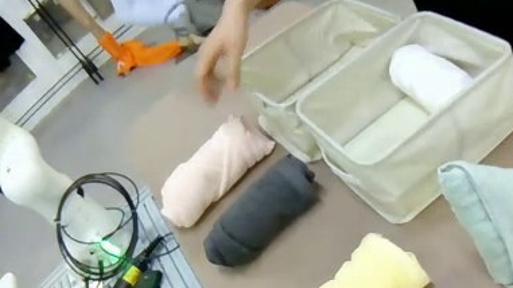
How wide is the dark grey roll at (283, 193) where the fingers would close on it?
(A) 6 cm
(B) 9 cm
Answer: (B) 9 cm
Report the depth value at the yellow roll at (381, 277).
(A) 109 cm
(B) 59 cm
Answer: (B) 59 cm
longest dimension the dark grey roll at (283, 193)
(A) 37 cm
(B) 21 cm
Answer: (B) 21 cm
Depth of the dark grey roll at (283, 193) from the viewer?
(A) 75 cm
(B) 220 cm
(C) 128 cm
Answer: (A) 75 cm
